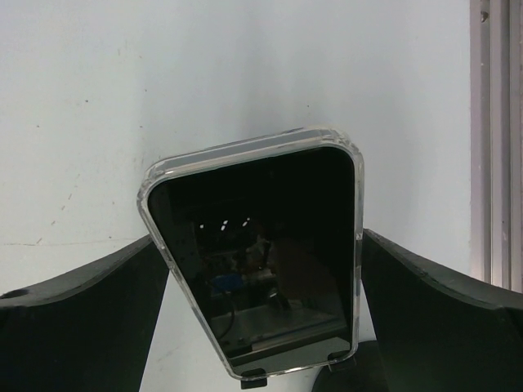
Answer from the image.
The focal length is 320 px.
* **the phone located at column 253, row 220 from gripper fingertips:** 3.6 cm
